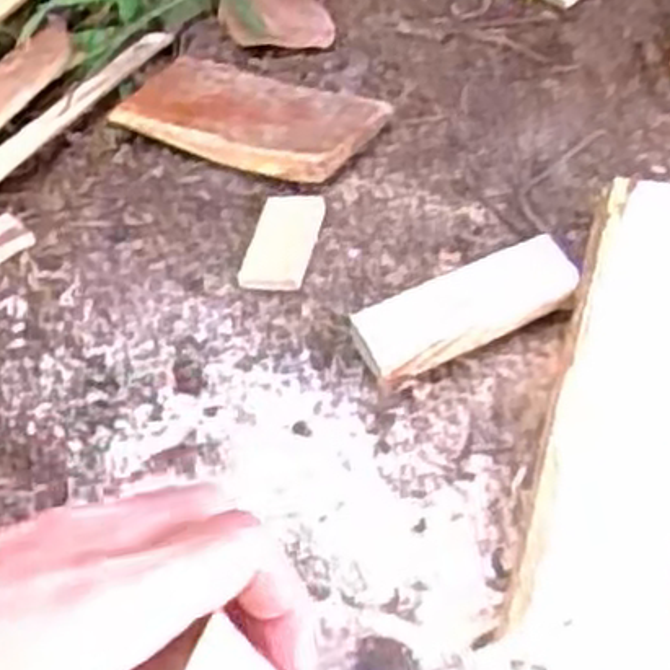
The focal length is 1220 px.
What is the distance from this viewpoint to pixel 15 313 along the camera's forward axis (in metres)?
0.696

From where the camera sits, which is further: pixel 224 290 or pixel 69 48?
pixel 69 48

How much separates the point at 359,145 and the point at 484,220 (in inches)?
3.90

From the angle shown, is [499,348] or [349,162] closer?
[499,348]

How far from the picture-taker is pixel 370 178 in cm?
75.3

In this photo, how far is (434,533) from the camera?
1.933 feet

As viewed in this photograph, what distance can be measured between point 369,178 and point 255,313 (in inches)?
5.03

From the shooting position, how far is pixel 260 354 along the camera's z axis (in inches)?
26.18

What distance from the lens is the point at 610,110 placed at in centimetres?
78.3

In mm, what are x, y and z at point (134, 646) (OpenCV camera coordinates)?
(-48, 74, 295)

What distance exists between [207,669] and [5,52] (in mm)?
819

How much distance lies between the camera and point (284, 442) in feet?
2.056

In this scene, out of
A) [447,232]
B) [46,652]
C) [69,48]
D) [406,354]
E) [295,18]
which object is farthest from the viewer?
[69,48]

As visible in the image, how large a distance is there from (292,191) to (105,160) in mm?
163

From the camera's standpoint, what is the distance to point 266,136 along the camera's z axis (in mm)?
783

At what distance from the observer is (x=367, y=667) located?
40.6 centimetres

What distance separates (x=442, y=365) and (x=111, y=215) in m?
0.247

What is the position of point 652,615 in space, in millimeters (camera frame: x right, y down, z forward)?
(146, 128, 581)

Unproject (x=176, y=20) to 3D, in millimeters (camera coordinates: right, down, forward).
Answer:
(-121, -242, 922)

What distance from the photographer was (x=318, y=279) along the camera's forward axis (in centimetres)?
69.6

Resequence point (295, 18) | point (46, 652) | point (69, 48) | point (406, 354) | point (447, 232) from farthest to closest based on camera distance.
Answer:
point (69, 48), point (295, 18), point (447, 232), point (406, 354), point (46, 652)

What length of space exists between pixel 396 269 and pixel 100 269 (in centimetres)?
17.5

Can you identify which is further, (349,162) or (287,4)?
(287,4)
